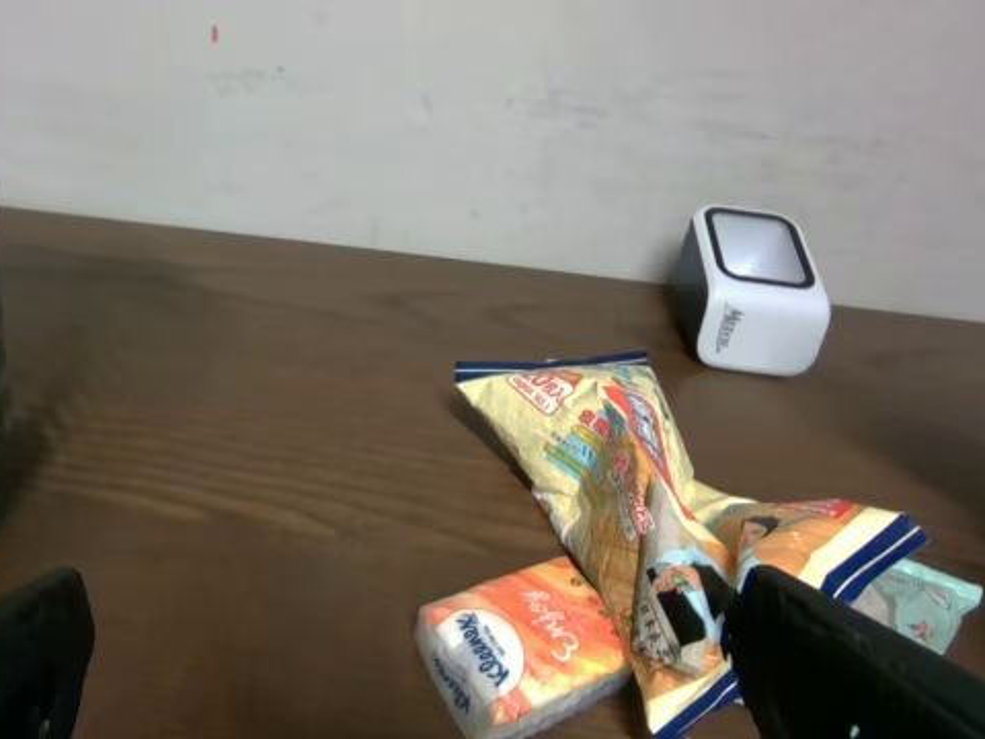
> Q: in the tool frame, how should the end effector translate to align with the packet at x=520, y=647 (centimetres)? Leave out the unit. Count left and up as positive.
-4, -12
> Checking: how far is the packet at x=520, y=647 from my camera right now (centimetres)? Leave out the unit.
24
